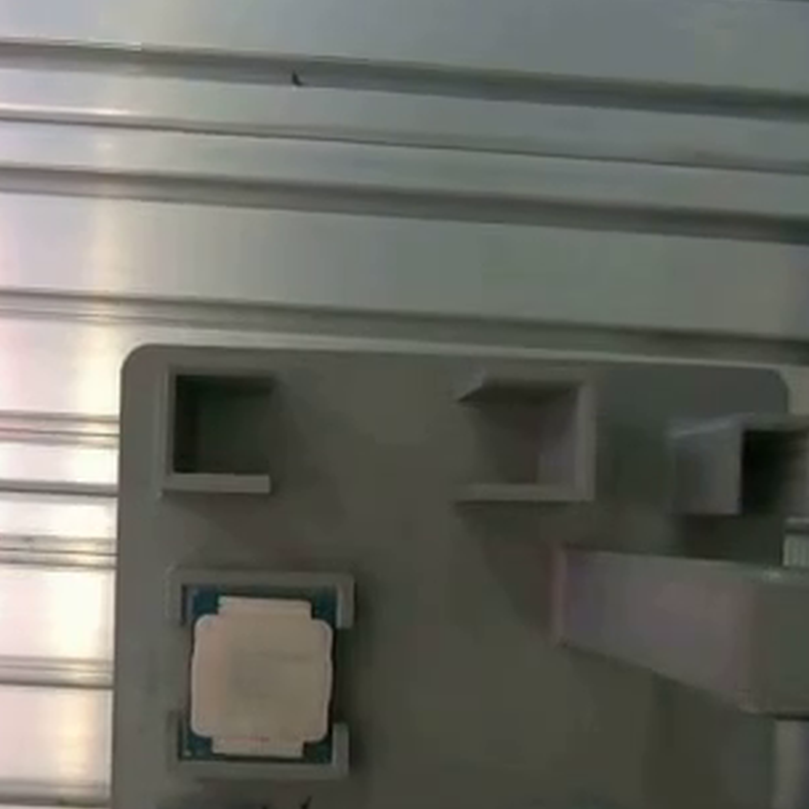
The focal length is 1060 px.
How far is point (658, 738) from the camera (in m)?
0.347
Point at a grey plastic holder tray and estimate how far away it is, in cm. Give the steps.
Pixel: (424, 480)
Endpoints: (116, 665), (664, 681)
Apparent size = sqrt((664 - 116)**2 + (681 - 665)**2) = 548 px
True size ~ 17.9 cm
Distance from the camera = focal length * true size / apparent size = 1060 * 17.9 / 548 = 34.6 cm
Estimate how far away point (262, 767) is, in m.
0.329
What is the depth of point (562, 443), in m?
0.317
